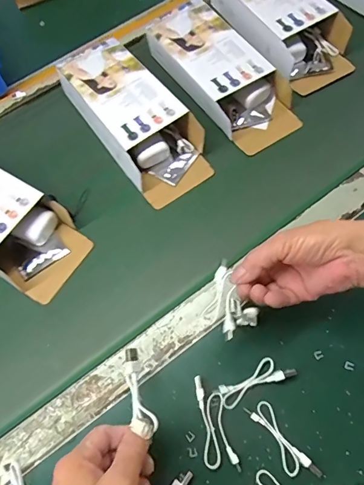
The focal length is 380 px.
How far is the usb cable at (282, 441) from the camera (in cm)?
35.3
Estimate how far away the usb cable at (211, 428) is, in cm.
36.0
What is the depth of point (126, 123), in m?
0.49
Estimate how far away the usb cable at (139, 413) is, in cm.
33.5
